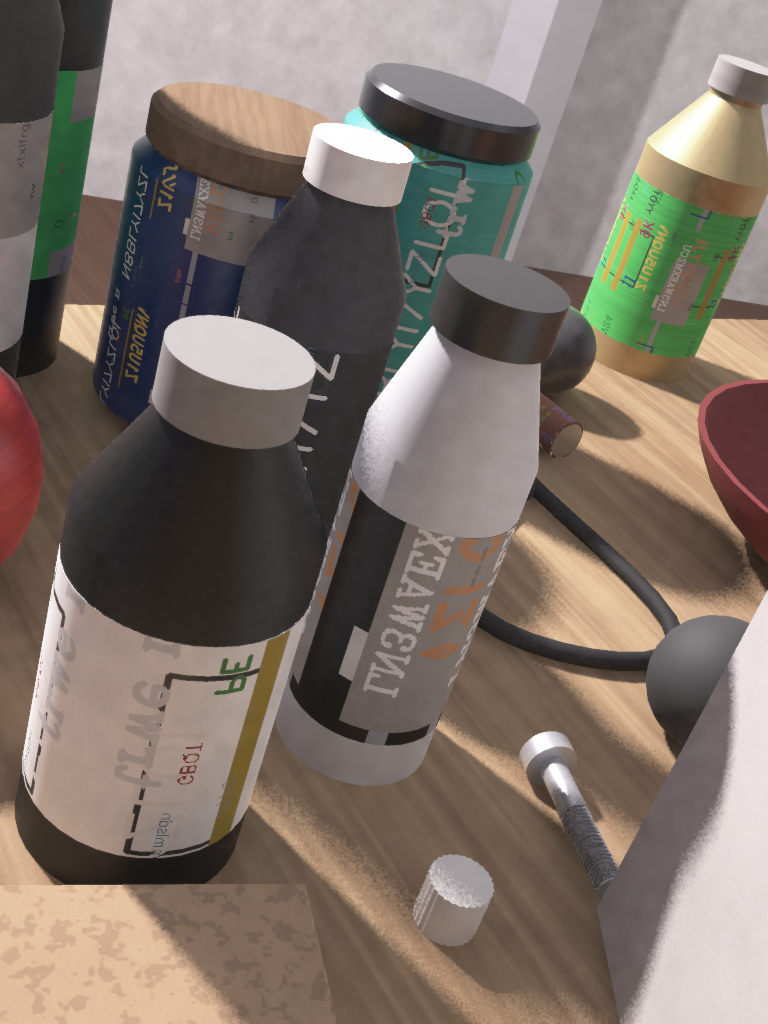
Input: what depth is the bolt at pixel (553, 772) at
A rough figure will do.
Output: 14 inches
Input: How far is the bottle at pixel (423, 526) from the cap at pixel (453, 900)? A rough figure will do.
Output: 3 inches
Input: Is it more than 5 inches from the camera to the bottle at pixel (423, 526)?
Output: yes
Input: Next: the point at (285, 438) or the point at (410, 696), which is closer to the camera?
Output: the point at (285, 438)
